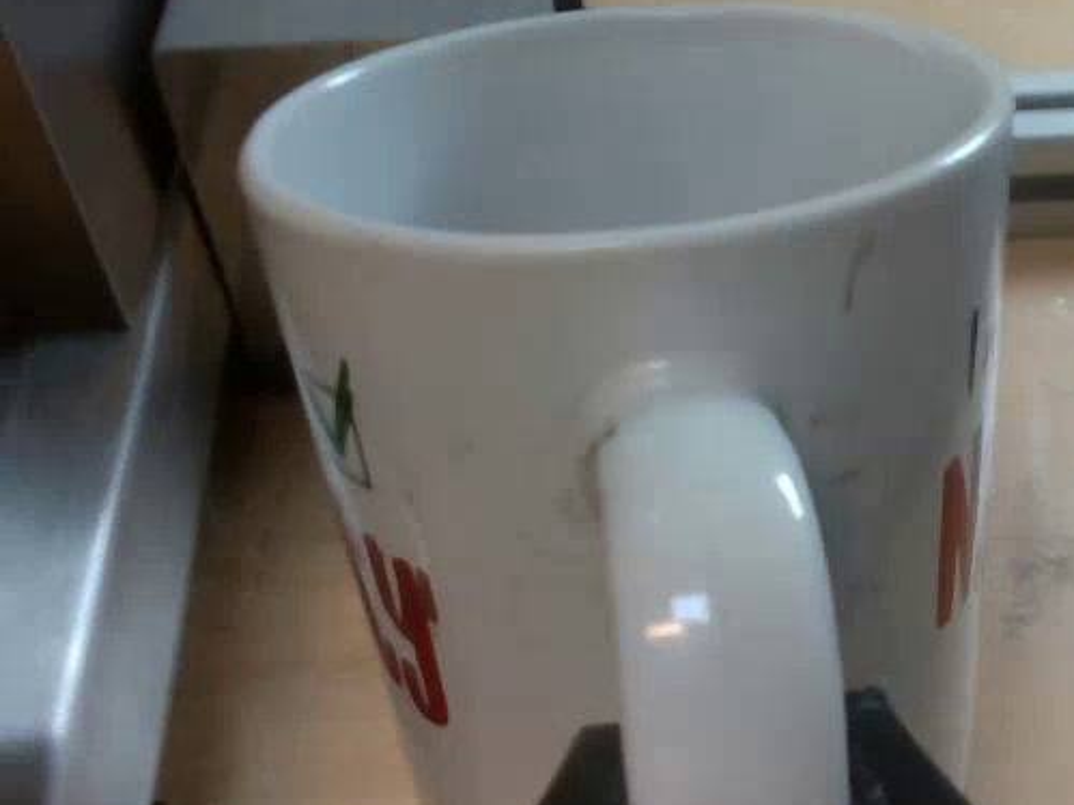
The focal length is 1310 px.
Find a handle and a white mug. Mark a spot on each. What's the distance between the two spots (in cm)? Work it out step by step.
Handle: pixel (735, 726), depth ≈ 9.0 cm
White mug: pixel (633, 283), depth ≈ 11.0 cm
Offset across the image ≈ 3.5 cm
Depth offset = 11.0 − 9.0 = 2.0 cm
Total distance = √(offset across the image² + depth offset²) = √(3.5² + 2.0²) = 4.0 cm
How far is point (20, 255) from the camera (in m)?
0.228
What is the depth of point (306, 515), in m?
0.282
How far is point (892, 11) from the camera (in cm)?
43.3
